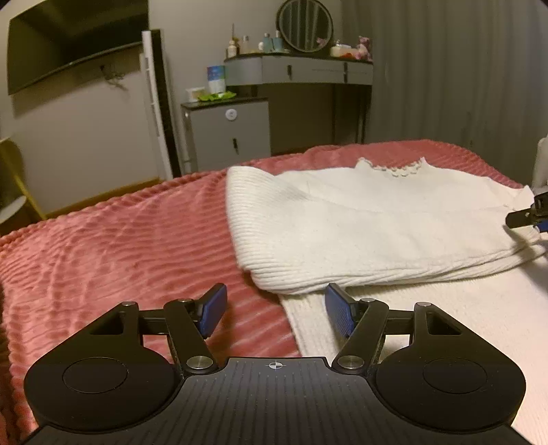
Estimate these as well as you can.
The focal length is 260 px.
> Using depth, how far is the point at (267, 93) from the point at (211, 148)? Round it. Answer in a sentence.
The distance from the point at (267, 93) to the point at (211, 148) is 0.58 metres.
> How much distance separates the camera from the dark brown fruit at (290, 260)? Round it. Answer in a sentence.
I'd need a view that shows the dark brown fruit, and this one doesn't.
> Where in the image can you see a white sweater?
(360, 218)
